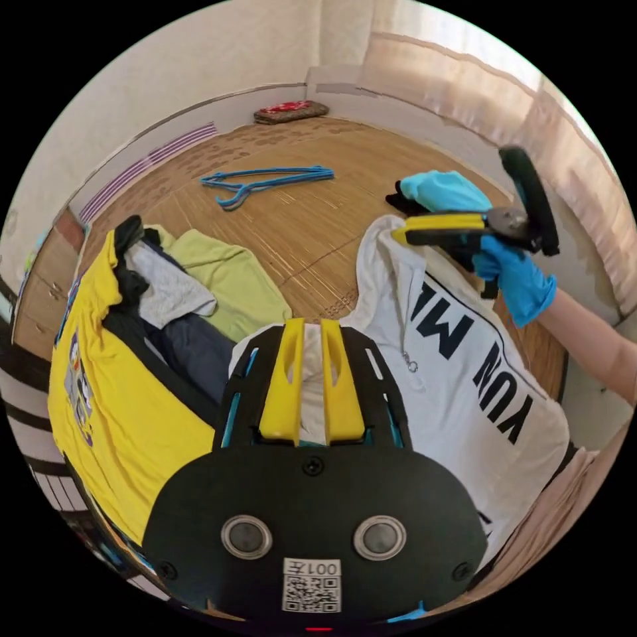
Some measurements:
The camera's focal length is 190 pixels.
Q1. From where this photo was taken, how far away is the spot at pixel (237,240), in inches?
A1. 13.8 inches.

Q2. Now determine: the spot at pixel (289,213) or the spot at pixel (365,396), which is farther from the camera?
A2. The spot at pixel (289,213).

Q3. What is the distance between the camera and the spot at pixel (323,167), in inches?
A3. 18.0 inches.

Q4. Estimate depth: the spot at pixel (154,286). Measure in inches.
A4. 9.2 inches.

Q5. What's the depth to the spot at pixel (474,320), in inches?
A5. 9.5 inches.

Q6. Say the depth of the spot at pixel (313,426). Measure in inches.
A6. 7.5 inches.

